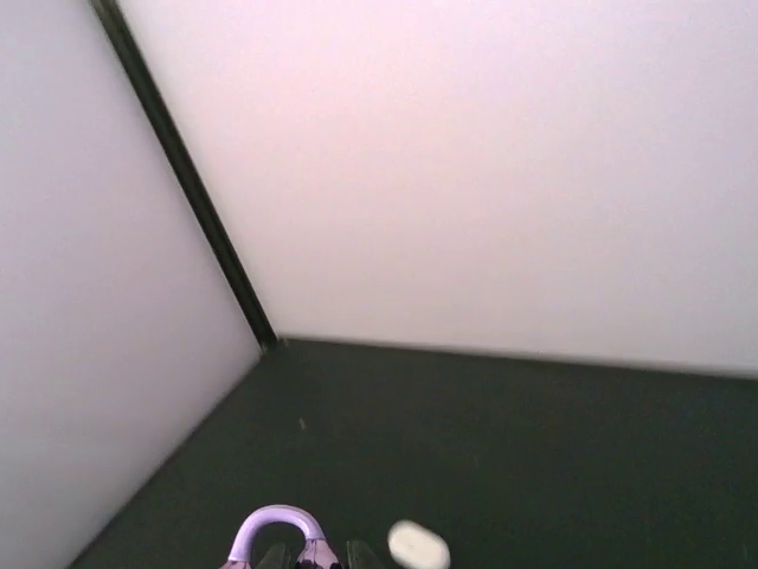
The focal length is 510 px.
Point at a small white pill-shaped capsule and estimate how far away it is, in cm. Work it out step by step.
Pixel: (419, 542)
Endpoints: (389, 544), (445, 544)
Size in pixels = 445 - 389 = 56 px
True size ~ 5.8 cm
Depth = focal length * true size / size in pixels = 510 * 5.8 / 56 = 52.8 cm
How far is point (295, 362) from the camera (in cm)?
92.7
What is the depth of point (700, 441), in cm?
53.3
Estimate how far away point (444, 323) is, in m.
0.801
